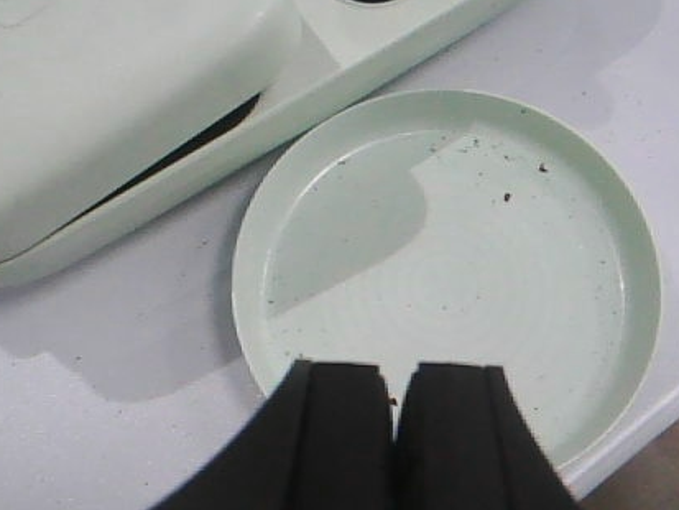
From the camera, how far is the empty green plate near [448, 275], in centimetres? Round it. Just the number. 36
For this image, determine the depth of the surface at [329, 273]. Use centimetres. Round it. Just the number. 36
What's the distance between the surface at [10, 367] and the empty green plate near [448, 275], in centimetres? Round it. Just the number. 19
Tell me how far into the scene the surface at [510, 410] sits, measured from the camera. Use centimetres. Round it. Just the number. 10
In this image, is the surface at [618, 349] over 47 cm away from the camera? No.
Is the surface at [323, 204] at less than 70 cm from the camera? Yes.
